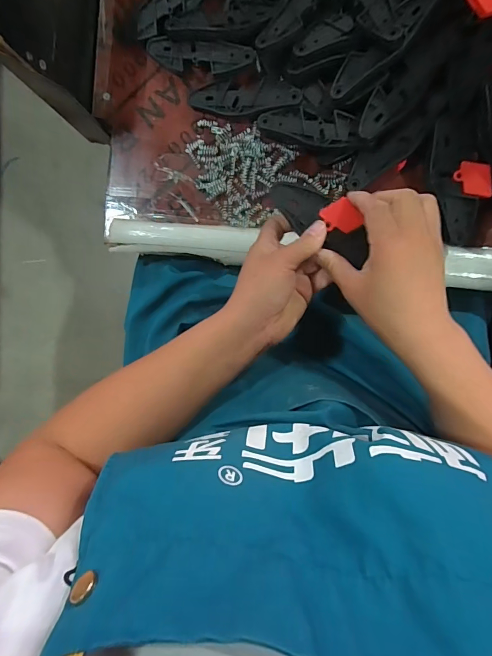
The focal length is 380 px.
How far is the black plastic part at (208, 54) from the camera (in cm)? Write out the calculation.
Opposite edges: (147, 53), (257, 60)
True size ≈ 12.1 cm
Size in the image = √((257 - 147)² + (60 - 53)²) = 110 px
Depth = focal length · true size / size in the image = 380 · 12.1 / 110 = 41.8 cm
